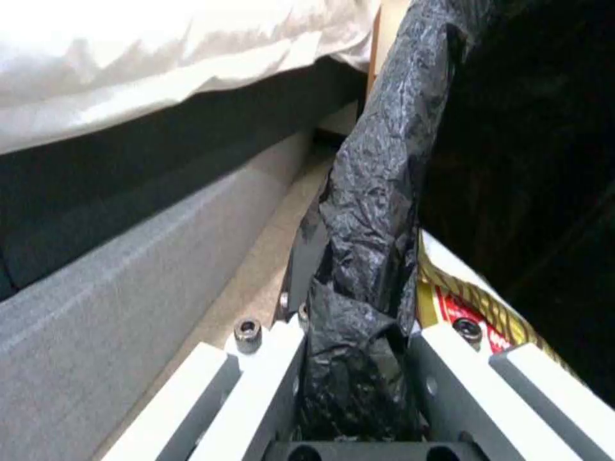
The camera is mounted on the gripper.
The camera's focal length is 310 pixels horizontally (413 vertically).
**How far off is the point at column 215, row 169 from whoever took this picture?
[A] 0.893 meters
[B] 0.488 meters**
B

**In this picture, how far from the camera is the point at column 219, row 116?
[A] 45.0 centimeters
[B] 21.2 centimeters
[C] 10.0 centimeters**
A

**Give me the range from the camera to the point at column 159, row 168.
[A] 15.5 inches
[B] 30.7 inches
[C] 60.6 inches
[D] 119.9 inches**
A

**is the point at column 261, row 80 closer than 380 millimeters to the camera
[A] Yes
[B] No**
B

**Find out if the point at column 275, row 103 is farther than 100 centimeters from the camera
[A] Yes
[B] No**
B

